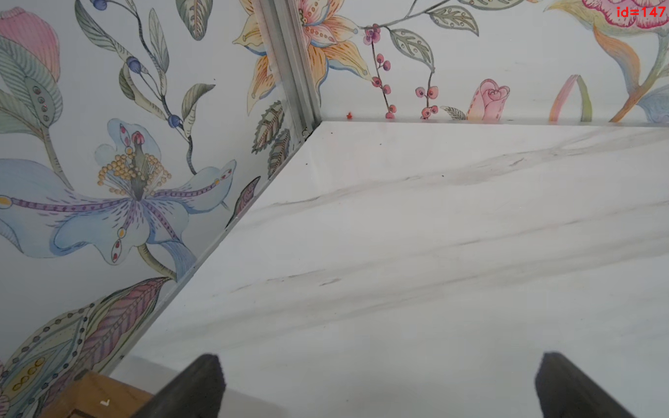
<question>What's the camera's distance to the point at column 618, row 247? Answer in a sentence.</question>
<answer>The distance between the lens and the point at column 618, row 247 is 8.9 inches.</answer>
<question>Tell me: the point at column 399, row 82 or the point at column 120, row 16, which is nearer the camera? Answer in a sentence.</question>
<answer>Of the point at column 399, row 82 and the point at column 120, row 16, the shallower in depth is the point at column 120, row 16.</answer>
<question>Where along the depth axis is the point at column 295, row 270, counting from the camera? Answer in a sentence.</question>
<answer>Along the camera's viewing axis, the point at column 295, row 270 is 11.4 inches out.</answer>
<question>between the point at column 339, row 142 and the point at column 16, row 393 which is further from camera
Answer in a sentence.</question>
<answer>Between the point at column 339, row 142 and the point at column 16, row 393, the one lying at greater depth is the point at column 339, row 142.</answer>
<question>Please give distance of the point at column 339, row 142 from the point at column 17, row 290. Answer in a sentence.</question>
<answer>The point at column 339, row 142 and the point at column 17, row 290 sit about 12.4 inches from each other.</answer>
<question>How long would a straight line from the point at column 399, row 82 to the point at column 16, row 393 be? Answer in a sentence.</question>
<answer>The segment joining the point at column 399, row 82 and the point at column 16, row 393 has a length of 18.2 inches.</answer>
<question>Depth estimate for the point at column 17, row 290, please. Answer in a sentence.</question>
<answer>The picture puts the point at column 17, row 290 at a depth of 11.2 inches.</answer>
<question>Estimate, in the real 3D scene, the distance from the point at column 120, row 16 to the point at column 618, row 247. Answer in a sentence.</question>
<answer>As the crow flies, the point at column 120, row 16 to the point at column 618, row 247 is 17.6 inches.</answer>
